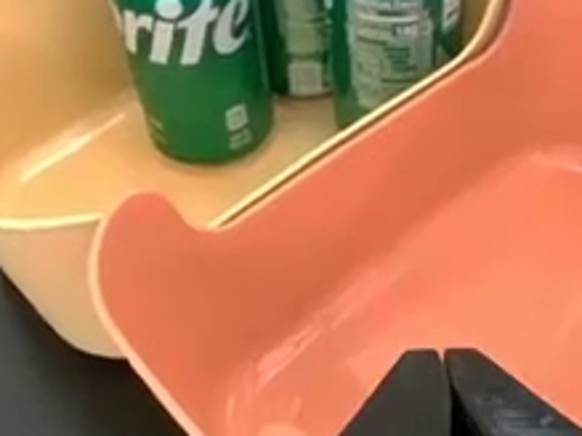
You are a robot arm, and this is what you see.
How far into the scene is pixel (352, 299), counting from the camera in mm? 383 mm
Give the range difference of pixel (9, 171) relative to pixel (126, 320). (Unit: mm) 181 mm
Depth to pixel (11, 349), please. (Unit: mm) 394 mm
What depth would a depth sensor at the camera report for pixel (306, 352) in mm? 370 mm
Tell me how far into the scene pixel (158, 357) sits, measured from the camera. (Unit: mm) 279 mm
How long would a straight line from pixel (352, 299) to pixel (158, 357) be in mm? 125 mm
